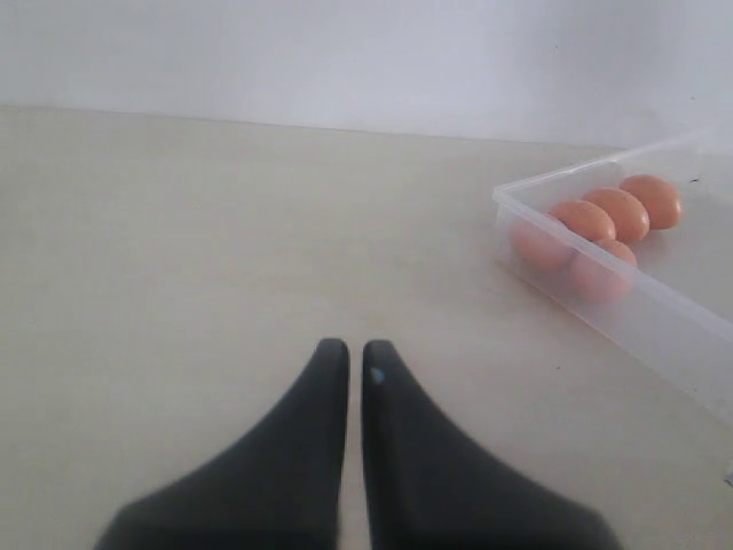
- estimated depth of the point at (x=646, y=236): 49.2 centimeters
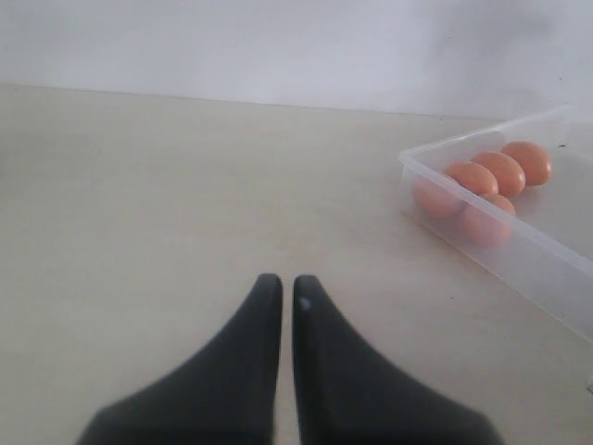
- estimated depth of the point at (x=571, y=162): 55.5 centimeters
